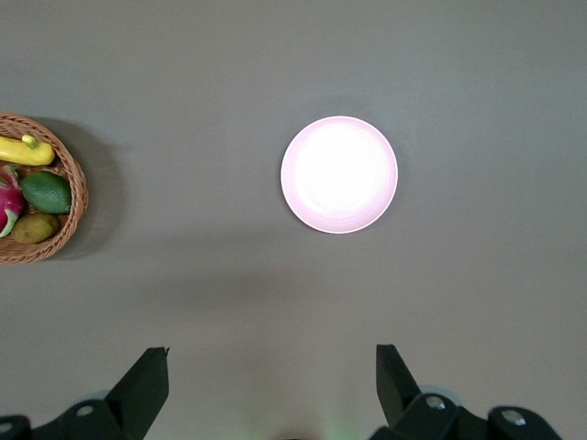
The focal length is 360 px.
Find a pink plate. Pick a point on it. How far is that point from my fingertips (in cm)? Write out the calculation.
Where the fingertips would meet: at (272, 350), depth ≈ 16.4 cm
Pink plate: at (339, 175), depth ≈ 61.6 cm
Forward = object depth − fingertip depth = 61.6 − 16.4 = 45.2 cm
Right of the fingertips ≈ 8.7 cm
Down from the fingertips ≈ -13.9 cm
Straight-line distance = √(forward² + right² + down²) = √(45.2² + 8.7² + (-13.9)²) = 48.1 cm
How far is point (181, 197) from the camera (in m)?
0.635
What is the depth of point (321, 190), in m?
0.619
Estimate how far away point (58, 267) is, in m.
0.657
